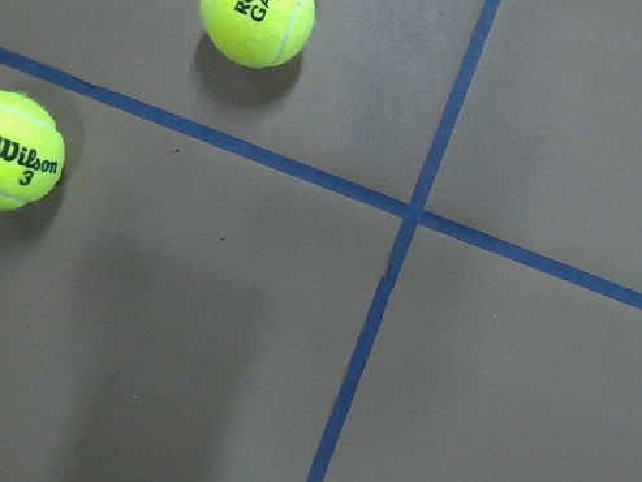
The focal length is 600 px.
> What's the camera's distance to the surface at [147, 59], in m? Use a full sentence.
In this image, the depth of the surface at [147, 59] is roughly 0.396 metres.
> Any idea how far the surface at [267, 18] is from the surface at [41, 17], in m? Use a full sentence.
As the crow flies, the surface at [267, 18] to the surface at [41, 17] is 0.164 metres.
> What's the depth of the surface at [236, 248] in this frame, in m? Use a full sentence.
The camera sees the surface at [236, 248] at a depth of 0.386 metres.
> Which is closer to the camera if you compare the surface at [267, 18] and the surface at [262, 133]? Use a full sentence.
Between the surface at [267, 18] and the surface at [262, 133], the one that comes first in depth is the surface at [267, 18].
